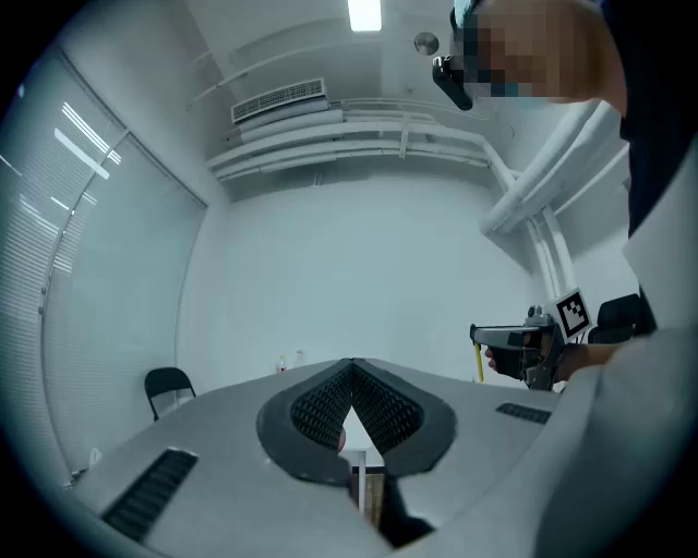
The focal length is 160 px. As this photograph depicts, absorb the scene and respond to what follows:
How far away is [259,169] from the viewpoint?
144.2cm

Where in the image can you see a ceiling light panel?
[363, 12]

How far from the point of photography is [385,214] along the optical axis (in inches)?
56.91

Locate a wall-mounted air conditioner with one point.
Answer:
[277,100]

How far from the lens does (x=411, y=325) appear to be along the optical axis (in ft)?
3.701

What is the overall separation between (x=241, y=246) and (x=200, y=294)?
25.80 inches

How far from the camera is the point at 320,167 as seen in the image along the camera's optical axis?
1.755 meters

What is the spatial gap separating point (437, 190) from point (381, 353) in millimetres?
1678

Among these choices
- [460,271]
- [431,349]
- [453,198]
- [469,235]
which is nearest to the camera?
[431,349]

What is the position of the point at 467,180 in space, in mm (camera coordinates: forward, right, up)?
(1527, 1377, 1160)

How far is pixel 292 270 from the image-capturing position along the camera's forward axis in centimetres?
135.0

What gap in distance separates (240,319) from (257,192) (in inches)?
59.79

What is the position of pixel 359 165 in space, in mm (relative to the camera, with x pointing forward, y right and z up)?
(1705, 106, 1334)

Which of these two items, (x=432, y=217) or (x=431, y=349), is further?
(x=432, y=217)

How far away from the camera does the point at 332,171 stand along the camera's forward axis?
170.8cm

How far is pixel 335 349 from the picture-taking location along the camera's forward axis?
1.126 m

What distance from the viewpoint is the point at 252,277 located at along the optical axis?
4.500ft

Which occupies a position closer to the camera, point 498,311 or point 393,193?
point 498,311

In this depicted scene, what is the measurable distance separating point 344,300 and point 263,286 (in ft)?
2.374
